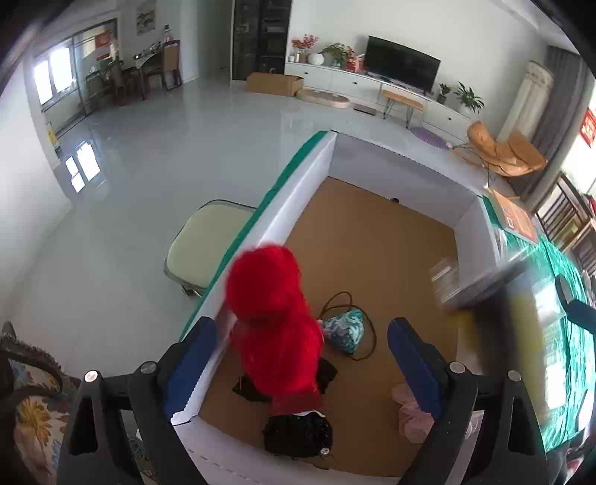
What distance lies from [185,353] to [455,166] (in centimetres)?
240.0

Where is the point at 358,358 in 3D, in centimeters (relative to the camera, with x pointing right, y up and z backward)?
(6.4, -11.5, -23.3)

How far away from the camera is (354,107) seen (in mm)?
2174

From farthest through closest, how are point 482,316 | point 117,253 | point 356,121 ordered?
1. point 356,121
2. point 117,253
3. point 482,316

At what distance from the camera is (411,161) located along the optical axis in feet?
1.131

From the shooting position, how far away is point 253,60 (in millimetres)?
2175

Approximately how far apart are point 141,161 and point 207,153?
594 millimetres

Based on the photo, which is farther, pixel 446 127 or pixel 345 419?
pixel 446 127

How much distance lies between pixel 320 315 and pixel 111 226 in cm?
141.8

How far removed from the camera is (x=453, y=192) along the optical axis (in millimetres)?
339

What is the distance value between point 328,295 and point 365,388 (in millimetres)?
121

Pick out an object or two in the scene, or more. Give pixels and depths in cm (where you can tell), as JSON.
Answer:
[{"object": "yarn ball", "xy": [274, 325]}, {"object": "box", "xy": [376, 254], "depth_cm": 32.1}]

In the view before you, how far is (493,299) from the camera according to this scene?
0.736 feet

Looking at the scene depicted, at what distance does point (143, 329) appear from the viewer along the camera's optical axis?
2.533 ft

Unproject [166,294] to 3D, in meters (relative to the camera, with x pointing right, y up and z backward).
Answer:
(-0.596, -0.172, -0.874)

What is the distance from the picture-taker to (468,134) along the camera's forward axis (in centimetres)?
147.3

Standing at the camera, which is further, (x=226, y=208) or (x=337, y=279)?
(x=226, y=208)

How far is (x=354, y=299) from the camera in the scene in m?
0.276
